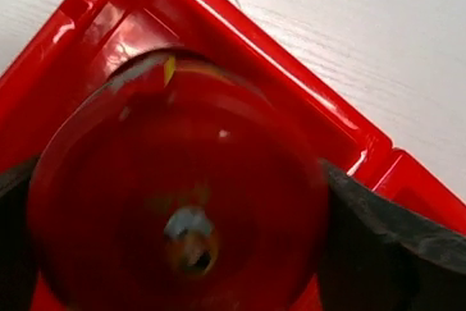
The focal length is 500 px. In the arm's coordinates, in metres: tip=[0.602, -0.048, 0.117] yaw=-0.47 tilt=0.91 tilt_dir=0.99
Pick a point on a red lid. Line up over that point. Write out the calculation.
Red lid: at (177, 201)
Going straight down, the gripper lands at: (177, 167)
Offset right in the image ≈ -0.005 m
Offset up in the image ≈ -0.001 m
Image right, in the arm's axes = (cos(yaw), sin(yaw)) = (cos(-0.47), sin(-0.47)) = (0.892, -0.453)
Image up, in the arm's axes = (-sin(yaw), cos(yaw)) = (0.453, 0.892)
Move = offset right · image right + offset up · image up = -0.005 · (0.892, -0.453) + (-0.001) · (0.453, 0.892) = (-0.005, 0.001) m
Target = tip + move = (0.602, -0.048) + (-0.005, 0.001) = (0.597, -0.047) m
Distance to move = √((-0.005)² + 0.001²) = 0.005 m
Lined up before the move (within 0.02 m)? 0.005 < 0.02, so yes
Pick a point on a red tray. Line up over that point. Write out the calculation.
Red tray: at (141, 0)
Going straight down, the gripper lands at: (177, 167)
Offset right in the image ≈ -0.009 m
Offset up in the image ≈ 0.056 m
Image right, in the arm's axes = (cos(yaw), sin(yaw)) = (cos(-0.47), sin(-0.47)) = (0.892, -0.453)
Image up, in the arm's axes = (-sin(yaw), cos(yaw)) = (0.453, 0.892)
Move = offset right · image right + offset up · image up = -0.009 · (0.892, -0.453) + 0.056 · (0.453, 0.892) = (0.017, 0.054) m
Target = tip + move = (0.602, -0.048) + (0.017, 0.054) = (0.619, 0.006) m
Distance to move = √(0.017² + 0.054²) = 0.057 m
Lined up before the move (within 0.02 m)? 0.057 ≥ 0.02, so no
